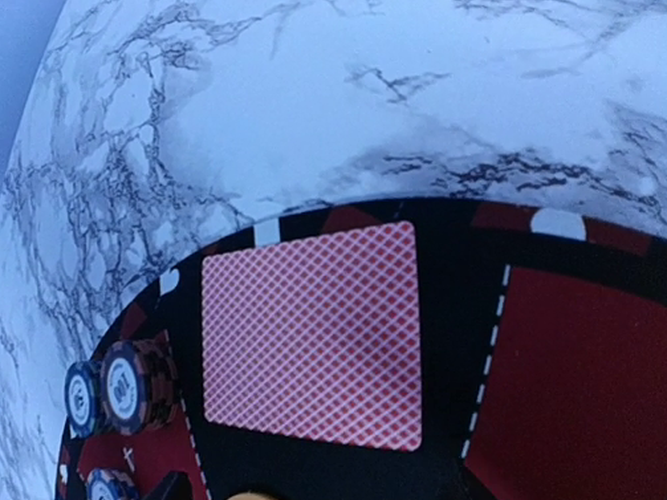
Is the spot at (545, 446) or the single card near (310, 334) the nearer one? spot at (545, 446)
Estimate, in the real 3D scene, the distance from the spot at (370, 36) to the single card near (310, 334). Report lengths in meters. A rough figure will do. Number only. 0.10
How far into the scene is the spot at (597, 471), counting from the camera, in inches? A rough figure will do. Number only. 3
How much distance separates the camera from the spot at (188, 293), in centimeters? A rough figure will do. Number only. 18
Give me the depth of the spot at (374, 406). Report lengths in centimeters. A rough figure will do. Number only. 12
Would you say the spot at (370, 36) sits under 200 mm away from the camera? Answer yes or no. yes
